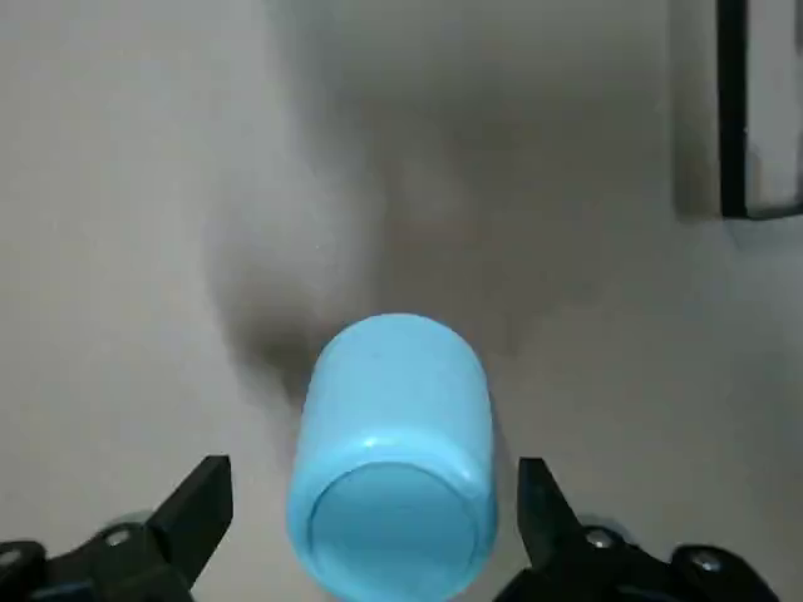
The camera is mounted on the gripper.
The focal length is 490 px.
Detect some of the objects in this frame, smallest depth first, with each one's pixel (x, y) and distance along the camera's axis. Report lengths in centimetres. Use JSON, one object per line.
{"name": "light blue cup", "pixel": [392, 494], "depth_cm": 12.1}
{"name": "black rectangular frame", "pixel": [733, 44], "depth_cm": 17.2}

